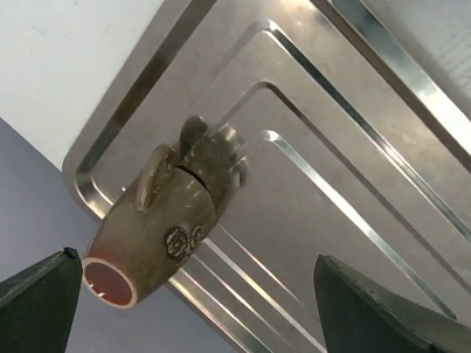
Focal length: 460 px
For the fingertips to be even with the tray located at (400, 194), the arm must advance 8.9 centimeters.
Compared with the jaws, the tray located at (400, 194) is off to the right.
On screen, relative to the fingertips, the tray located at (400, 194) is higher.
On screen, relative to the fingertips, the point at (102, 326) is lower.
